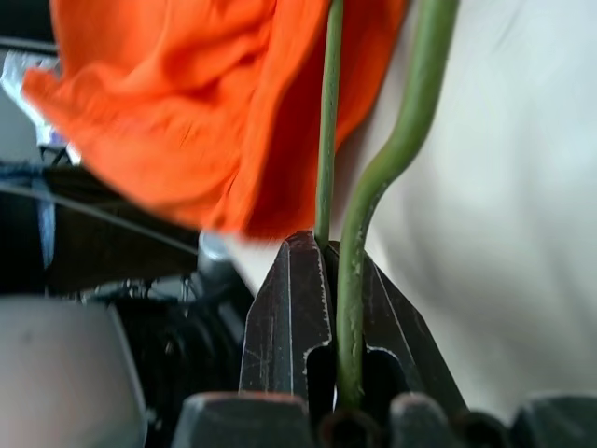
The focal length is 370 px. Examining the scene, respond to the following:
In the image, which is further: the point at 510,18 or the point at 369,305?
the point at 510,18

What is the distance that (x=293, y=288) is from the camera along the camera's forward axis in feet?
0.220

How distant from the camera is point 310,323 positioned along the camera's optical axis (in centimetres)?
6.1

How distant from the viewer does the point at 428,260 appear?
0.120 meters

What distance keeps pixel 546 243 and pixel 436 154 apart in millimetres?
40

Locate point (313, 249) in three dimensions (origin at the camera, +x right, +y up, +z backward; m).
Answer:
(0.004, -0.005, -0.078)

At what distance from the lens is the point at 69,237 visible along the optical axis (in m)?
0.743

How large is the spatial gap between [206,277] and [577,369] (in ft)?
1.287

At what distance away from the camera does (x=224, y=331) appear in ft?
1.104

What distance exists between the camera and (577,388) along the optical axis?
0.097m

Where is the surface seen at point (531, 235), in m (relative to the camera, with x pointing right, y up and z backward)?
(0.066, -0.003, -0.102)

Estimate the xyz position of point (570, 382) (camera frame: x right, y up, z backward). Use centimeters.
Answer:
(7.4, -4.3, -9.8)

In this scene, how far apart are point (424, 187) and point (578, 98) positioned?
45mm

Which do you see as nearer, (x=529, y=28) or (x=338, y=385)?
(x=338, y=385)

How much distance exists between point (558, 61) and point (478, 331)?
3.08 inches

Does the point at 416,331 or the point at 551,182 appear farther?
the point at 551,182

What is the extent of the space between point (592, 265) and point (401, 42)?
0.287 feet

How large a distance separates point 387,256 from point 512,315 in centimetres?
4.2

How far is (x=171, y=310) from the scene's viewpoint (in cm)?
34.7

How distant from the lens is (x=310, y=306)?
2.50 inches

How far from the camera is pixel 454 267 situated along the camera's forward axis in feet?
0.377
